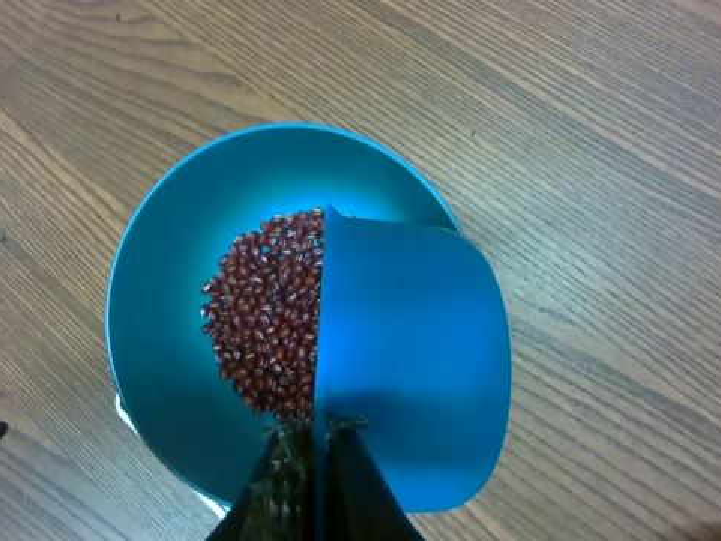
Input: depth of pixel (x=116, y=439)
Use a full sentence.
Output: The camera is separated from pixel (x=116, y=439) by 12.8 inches.
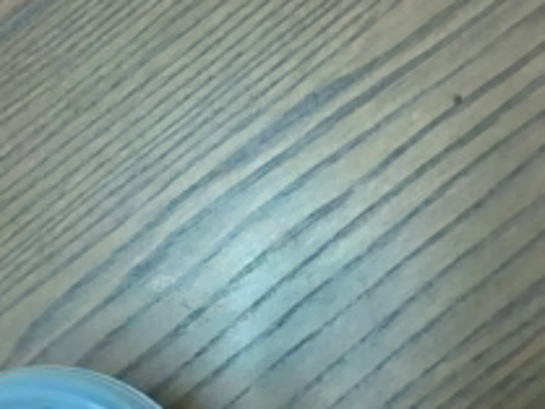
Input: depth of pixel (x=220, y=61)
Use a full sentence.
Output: The camera is separated from pixel (x=220, y=61) by 11.0 inches.
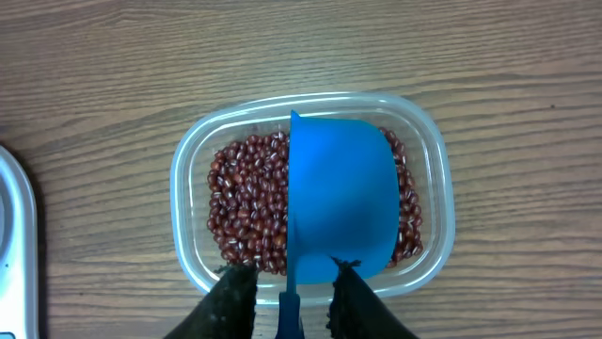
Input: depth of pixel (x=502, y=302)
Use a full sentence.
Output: The camera is separated from pixel (x=502, y=302) by 9.1 inches.
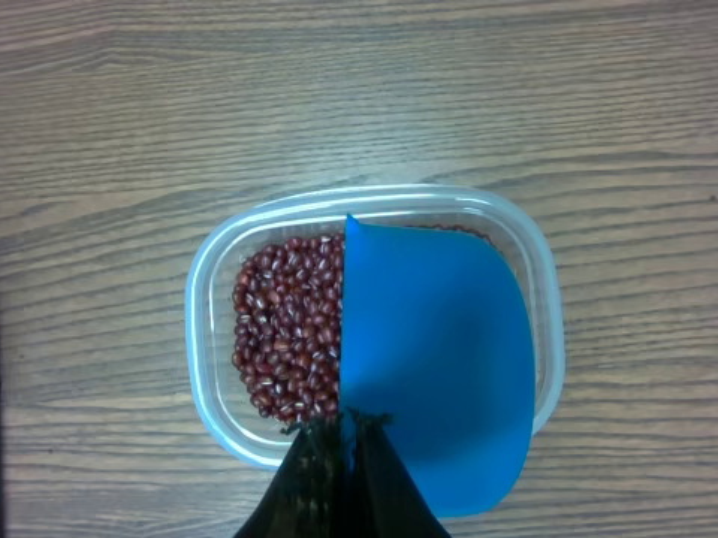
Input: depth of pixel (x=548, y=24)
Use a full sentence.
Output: The camera is separated from pixel (x=548, y=24) by 10.9 inches.
